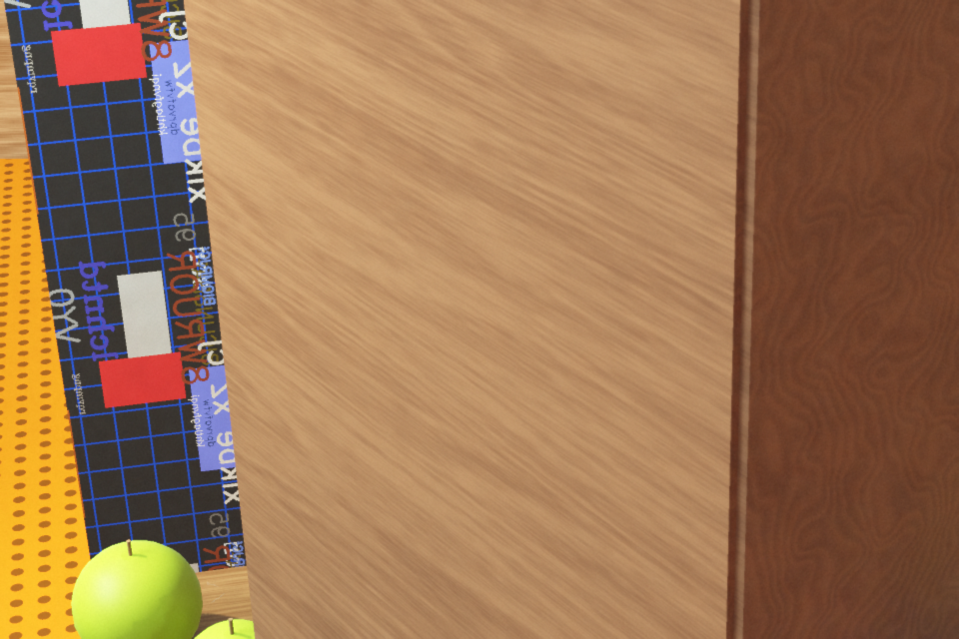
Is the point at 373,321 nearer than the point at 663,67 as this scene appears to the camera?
No

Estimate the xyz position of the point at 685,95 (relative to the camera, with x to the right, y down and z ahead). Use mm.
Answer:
(67, -72, 680)

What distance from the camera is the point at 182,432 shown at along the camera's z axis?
5.232ft

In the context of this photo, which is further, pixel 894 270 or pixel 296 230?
pixel 296 230

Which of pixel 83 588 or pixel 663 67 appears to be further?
pixel 83 588

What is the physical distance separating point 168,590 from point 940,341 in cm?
61.4

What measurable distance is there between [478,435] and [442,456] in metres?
0.037

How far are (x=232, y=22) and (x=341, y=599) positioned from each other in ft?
0.950

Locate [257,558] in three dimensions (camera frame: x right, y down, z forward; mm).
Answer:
(-117, 126, 1107)

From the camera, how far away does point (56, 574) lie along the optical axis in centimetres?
258.6

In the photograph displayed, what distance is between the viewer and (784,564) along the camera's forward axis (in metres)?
0.755

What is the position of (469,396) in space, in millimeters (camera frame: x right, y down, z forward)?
(-4, 32, 862)

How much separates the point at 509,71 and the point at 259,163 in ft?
0.741

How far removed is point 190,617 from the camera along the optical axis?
1252mm

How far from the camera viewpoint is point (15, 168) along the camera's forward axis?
3.663 meters

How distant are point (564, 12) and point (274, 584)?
46.9cm

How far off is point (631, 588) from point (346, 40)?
0.249 m

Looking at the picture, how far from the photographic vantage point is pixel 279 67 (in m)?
0.911

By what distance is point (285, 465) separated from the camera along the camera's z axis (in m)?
1.039

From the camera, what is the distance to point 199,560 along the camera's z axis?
1.651 metres

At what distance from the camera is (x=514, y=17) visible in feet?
2.454

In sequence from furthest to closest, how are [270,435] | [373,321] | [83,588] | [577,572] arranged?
[83,588] > [270,435] > [373,321] > [577,572]

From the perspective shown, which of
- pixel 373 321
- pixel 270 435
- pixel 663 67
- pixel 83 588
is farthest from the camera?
pixel 83 588
